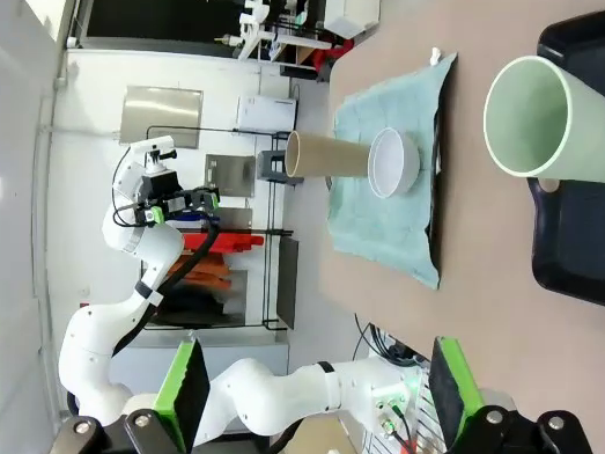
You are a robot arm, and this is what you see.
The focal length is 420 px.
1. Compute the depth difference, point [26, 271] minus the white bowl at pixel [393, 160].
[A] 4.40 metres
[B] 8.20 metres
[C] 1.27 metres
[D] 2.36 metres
D
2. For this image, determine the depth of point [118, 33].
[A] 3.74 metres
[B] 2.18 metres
A
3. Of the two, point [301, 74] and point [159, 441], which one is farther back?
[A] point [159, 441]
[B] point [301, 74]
B
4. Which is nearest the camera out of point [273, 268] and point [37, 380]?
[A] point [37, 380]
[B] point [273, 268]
A
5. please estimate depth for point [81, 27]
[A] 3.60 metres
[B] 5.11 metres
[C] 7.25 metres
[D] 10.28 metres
A
